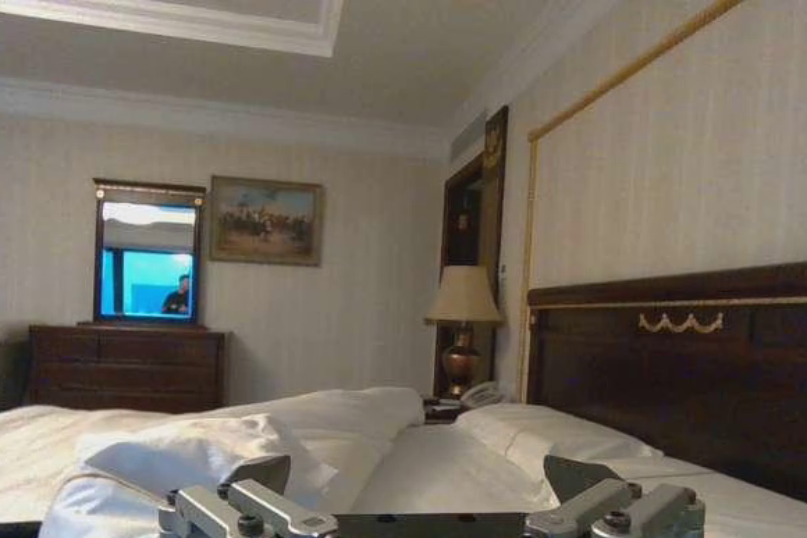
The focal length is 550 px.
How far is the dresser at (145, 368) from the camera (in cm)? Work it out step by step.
Actual span ≈ 112.3 cm
Opposite edges: (31, 366), (225, 370)
Span in pixels = √((225 − 31)² + (370 − 366)²) = 194 px
Distance = focal length × actual span / span in pixels = 550 × 112.3 / 194 = 318.4 cm
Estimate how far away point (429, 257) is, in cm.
421.4
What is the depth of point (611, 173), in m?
2.061
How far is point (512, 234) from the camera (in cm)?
293.5
